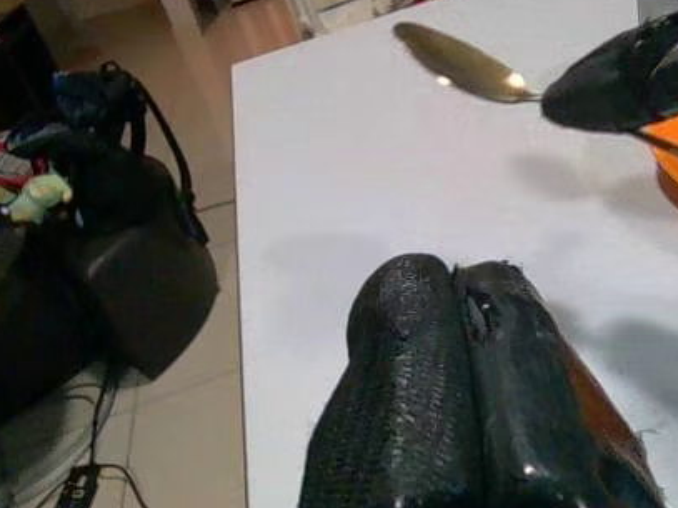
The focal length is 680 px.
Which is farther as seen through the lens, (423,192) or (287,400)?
(423,192)

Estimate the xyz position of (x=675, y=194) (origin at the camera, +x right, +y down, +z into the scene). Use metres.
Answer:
(0.177, -0.032, 0.344)

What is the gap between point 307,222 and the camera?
44.0 centimetres

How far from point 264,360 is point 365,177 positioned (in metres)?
0.17

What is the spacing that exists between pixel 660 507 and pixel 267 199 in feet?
1.42

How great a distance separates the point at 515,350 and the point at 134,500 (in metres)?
1.20

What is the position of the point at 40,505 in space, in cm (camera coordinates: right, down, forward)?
(-49.6, 42.0, 119.9)

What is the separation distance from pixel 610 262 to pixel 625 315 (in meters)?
0.04

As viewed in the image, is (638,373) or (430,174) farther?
(430,174)

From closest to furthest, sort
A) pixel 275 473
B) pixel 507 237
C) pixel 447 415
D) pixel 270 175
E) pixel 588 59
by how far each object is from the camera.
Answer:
pixel 447 415 → pixel 588 59 → pixel 275 473 → pixel 507 237 → pixel 270 175

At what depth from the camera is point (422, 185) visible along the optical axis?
434mm

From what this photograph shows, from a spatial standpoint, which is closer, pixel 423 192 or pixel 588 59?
pixel 588 59

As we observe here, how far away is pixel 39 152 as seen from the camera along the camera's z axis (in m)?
1.25

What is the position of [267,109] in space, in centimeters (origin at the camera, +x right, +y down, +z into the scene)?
(-6.4, -13.3, 62.7)

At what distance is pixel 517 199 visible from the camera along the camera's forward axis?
1.277 feet

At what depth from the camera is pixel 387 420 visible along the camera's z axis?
0.203 feet

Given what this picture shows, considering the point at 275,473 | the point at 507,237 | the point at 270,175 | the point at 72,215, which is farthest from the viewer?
the point at 72,215

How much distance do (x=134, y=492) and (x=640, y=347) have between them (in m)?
1.06

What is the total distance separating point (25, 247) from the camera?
4.039ft

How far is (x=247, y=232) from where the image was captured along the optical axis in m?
0.46

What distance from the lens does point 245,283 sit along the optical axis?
15.93 inches

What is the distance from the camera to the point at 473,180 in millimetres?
421

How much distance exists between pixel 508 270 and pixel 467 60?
175 millimetres
